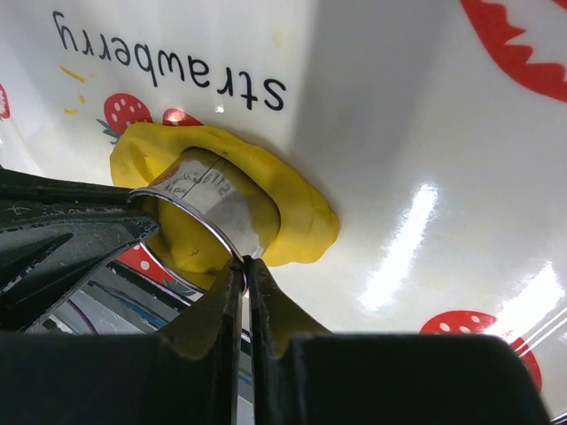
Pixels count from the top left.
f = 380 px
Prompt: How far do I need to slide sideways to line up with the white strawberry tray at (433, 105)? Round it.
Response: 5 cm to the right.

